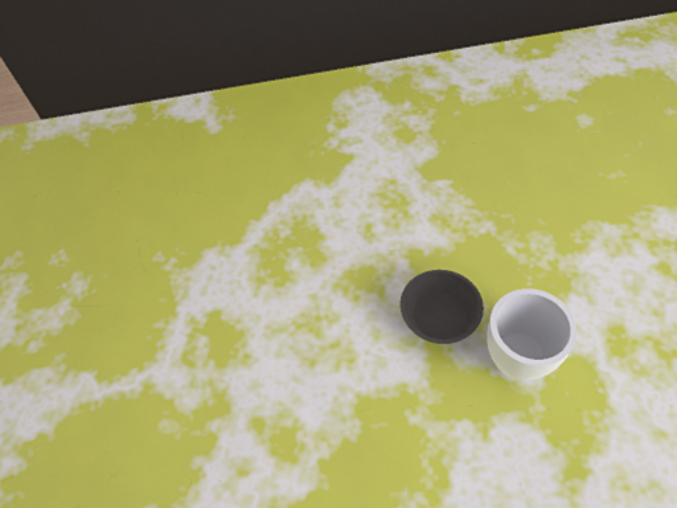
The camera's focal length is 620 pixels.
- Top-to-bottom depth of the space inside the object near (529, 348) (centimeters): 4.7 centimeters
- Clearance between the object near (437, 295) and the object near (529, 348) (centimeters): 0.8 centimeters
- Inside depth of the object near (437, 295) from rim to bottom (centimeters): 1.6 centimeters
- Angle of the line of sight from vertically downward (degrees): 32 deg
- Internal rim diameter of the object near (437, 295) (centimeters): 5.6 centimeters
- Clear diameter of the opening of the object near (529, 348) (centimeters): 4.9 centimeters
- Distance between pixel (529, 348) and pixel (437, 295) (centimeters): 7.9 centimeters
